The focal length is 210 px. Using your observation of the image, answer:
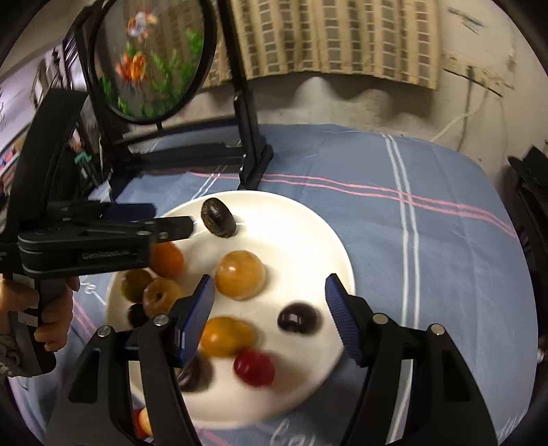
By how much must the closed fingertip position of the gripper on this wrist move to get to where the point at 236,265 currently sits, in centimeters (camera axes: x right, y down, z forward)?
(-3.1, -0.1, 4.7)

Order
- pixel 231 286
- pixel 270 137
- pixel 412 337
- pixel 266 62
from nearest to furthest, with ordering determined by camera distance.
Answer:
1. pixel 412 337
2. pixel 231 286
3. pixel 270 137
4. pixel 266 62

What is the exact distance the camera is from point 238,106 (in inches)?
9.60

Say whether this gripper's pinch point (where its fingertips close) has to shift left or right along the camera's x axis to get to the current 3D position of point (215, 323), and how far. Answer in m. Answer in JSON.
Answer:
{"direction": "left", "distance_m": 0.043}

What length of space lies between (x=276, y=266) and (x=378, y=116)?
84.4 cm

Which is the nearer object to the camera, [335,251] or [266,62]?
[335,251]

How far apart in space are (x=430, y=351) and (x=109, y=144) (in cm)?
56.6

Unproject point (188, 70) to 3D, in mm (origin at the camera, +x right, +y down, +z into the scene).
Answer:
(-119, -222, 227)

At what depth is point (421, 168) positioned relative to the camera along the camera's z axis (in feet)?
0.867

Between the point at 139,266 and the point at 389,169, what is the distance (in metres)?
0.326

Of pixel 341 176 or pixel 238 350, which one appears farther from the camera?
pixel 341 176

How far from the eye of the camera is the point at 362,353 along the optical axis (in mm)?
62

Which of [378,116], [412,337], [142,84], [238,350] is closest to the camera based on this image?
[412,337]

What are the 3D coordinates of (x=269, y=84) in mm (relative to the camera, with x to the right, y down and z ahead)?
(-7, -614, 784)

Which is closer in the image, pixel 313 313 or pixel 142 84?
pixel 313 313

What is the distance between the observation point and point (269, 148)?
0.365m

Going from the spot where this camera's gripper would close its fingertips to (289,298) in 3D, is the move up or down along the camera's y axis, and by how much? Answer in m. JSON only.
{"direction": "down", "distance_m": 0.031}

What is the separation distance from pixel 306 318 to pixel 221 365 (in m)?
0.085

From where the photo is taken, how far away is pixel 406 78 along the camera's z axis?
0.474 m

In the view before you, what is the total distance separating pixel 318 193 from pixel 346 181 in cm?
4.7

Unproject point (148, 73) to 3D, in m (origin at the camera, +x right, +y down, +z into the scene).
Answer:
(-0.199, -0.245, 0.232)

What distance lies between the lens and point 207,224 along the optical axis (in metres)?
0.228

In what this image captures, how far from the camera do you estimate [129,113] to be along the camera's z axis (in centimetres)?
29.4

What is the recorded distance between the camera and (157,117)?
294 millimetres

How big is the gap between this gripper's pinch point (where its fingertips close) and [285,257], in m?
0.083

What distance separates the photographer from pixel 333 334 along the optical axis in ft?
0.447

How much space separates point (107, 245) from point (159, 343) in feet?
0.199
